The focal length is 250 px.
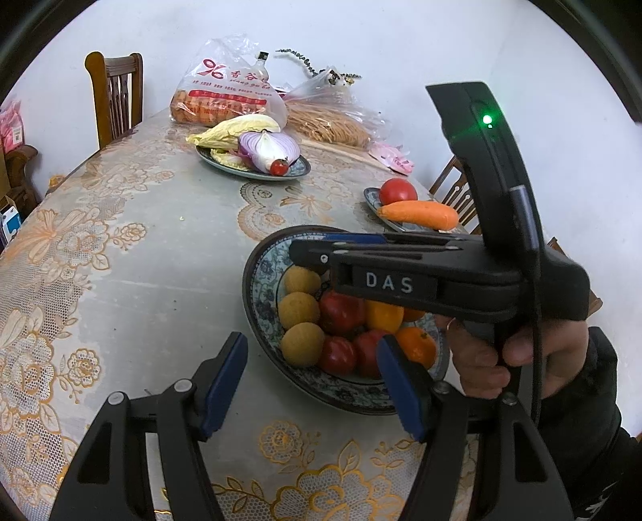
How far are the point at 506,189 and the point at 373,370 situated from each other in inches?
4.63

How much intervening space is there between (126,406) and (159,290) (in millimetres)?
102

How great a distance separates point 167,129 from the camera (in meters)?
0.36

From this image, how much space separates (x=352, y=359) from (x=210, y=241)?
0.479 ft

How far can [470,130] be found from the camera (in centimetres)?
6.7

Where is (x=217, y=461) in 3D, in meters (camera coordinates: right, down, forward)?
(-0.046, 0.092, 0.088)

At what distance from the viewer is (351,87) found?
91.7cm

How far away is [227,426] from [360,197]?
1.218 feet

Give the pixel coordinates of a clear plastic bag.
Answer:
[225, 96]

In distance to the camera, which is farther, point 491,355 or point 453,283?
point 491,355

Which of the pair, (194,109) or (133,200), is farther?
(194,109)

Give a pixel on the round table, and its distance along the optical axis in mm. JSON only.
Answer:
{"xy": [141, 261], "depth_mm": 153}

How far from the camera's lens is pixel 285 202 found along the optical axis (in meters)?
0.28

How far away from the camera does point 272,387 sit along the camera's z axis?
12.9cm

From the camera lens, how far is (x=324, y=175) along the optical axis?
406 mm

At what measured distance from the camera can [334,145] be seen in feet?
1.95

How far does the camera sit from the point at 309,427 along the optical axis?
118 mm

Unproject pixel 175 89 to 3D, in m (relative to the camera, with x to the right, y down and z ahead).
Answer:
(-0.591, -0.810, 0.722)

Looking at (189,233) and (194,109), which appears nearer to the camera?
(189,233)
